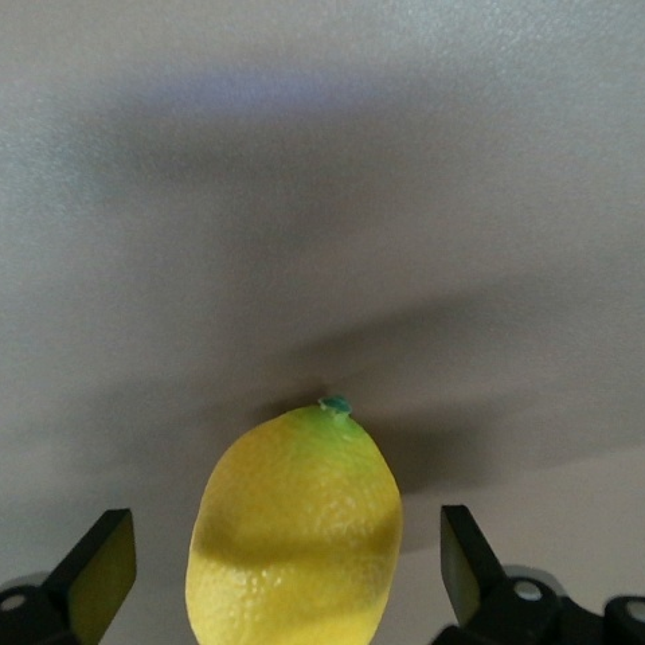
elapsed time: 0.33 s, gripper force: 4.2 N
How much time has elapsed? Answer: The elapsed time is 0.33 s.
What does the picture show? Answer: A yellow lemon with a green tip sits on a plain grey surface between two black gripper jaws, with soft shadows around it.
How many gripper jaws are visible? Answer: There are two gripper jaws visible.
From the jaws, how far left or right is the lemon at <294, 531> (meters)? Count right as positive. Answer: 0.003
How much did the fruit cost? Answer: I can't tell its price from the photo.
